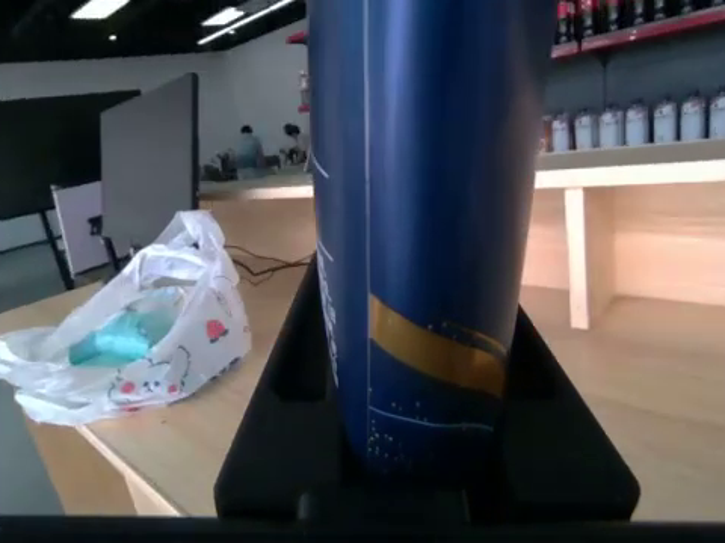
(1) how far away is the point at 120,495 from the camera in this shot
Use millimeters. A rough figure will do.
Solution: 1215
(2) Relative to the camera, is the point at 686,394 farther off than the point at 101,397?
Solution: No.
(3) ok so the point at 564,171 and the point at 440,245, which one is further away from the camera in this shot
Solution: point at 564,171
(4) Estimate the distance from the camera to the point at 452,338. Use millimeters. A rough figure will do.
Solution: 63
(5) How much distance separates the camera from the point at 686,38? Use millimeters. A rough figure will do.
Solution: 1716
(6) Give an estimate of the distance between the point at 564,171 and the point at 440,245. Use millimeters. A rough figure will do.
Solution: 492
